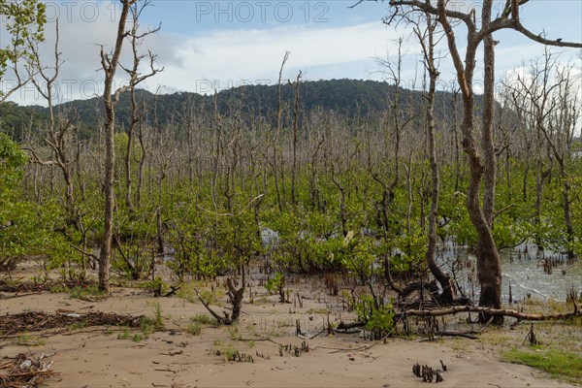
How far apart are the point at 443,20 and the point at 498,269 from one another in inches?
140

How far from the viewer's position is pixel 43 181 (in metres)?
24.9

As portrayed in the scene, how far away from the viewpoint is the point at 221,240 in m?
12.5

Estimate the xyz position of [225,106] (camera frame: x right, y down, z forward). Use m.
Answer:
(-10.51, -14.10, 76.12)

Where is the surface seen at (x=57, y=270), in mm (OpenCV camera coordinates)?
(-5436, 1774, 11047)

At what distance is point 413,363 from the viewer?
17.1 feet

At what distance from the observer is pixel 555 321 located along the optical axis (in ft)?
22.1

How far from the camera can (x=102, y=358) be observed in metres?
5.24

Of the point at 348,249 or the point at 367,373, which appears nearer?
the point at 367,373

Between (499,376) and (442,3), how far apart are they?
4.69m

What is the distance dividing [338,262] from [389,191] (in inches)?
136

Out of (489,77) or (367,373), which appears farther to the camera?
(489,77)

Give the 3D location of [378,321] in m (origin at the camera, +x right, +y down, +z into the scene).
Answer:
(1.11, 1.62, 6.02)

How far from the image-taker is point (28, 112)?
5181 cm

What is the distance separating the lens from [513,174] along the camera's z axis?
93.5ft

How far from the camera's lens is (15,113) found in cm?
4759

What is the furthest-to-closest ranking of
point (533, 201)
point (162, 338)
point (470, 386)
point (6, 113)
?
point (6, 113), point (533, 201), point (162, 338), point (470, 386)

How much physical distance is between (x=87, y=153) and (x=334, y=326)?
3684 cm

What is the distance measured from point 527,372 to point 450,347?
38.7 inches

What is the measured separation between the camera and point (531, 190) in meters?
21.2

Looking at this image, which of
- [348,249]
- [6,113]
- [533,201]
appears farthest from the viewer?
[6,113]

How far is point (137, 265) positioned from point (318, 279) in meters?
3.99

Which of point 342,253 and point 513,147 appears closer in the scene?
point 342,253
